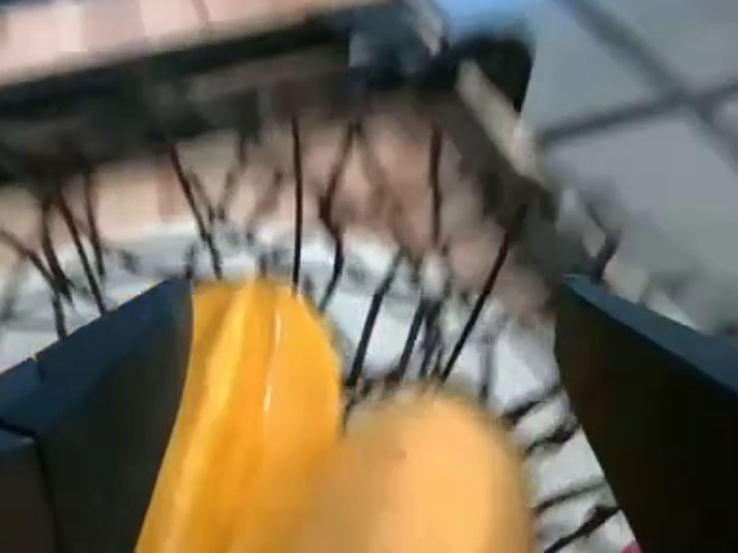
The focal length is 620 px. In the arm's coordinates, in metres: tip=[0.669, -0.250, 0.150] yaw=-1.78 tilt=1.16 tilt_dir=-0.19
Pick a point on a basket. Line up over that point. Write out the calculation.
Basket: at (350, 192)
Spot straight below the gripper: (386, 396)
Offset right in the image ≈ -0.007 m
Offset up in the image ≈ 0.166 m
Image right, in the arm's axes = (cos(yaw), sin(yaw)) = (cos(-1.78), sin(-1.78)) = (-0.208, -0.978)
Image up, in the arm's axes = (-sin(yaw), cos(yaw)) = (0.978, -0.208)
Move = offset right × image right + offset up × image up = -0.007 × (-0.208, -0.978) + 0.166 × (0.978, -0.208) = (0.164, -0.028) m
Goal = tip + move = (0.669, -0.250) + (0.164, -0.028) = (0.833, -0.278) m
Length of the move = √(0.164² + (-0.028)²) = 0.166 m
Lined up already (within 0.02 m)? 0.166 ≥ 0.02, so no
